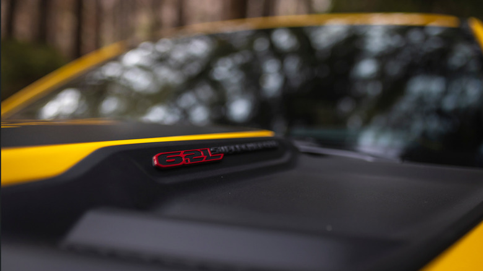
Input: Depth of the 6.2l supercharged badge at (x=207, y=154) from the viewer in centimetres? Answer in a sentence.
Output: It's 83.2 centimetres away.
